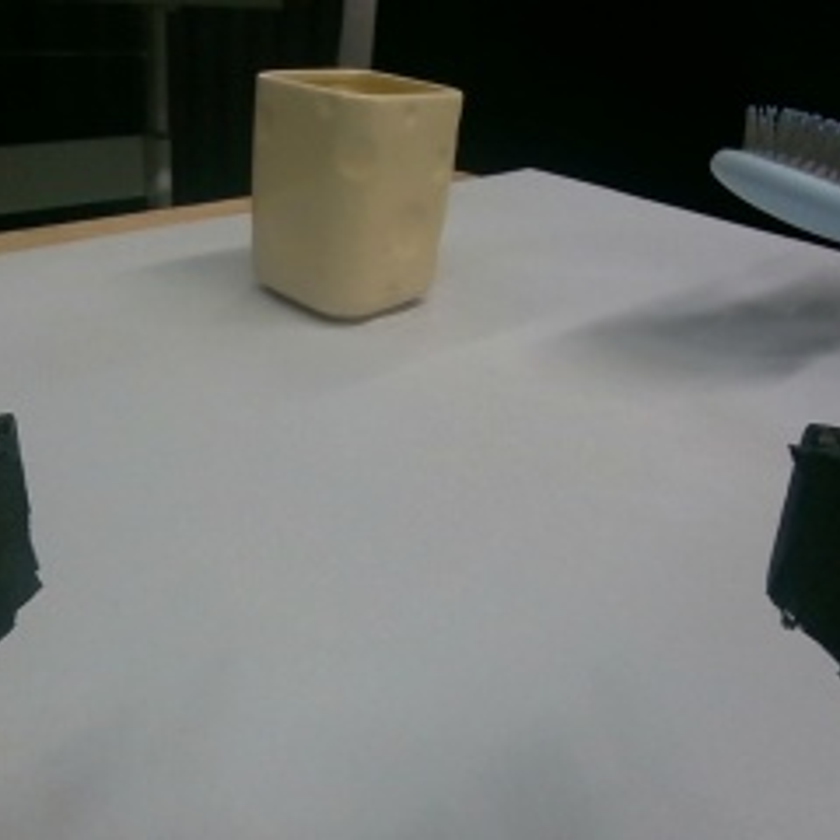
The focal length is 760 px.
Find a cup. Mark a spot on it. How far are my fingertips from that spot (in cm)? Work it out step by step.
Where the fingertips would meet: pixel (394, 470), depth ≈ 11.4 cm
Cup: pixel (351, 127), depth ≈ 34.4 cm
Ahead = object depth - fingertip depth = 34.4 - 11.4 = 23.0 cm
Right of the fingertips ≈ 0.0 cm
Down from the fingertips ≈ -14.0 cm
Straight-line distance = sqrt(ahead^2 + right^2 + down^2) = sqrt(23.0^2 + 0.0^2 + (-14.0)^2) = 26.9 cm
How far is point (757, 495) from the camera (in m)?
0.287
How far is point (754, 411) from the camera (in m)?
0.347
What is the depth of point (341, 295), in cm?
38.6
